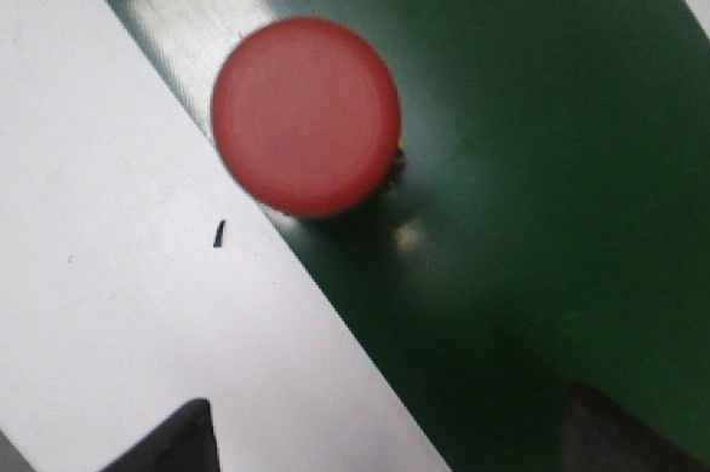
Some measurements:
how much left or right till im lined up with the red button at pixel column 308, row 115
Left 14 millimeters.
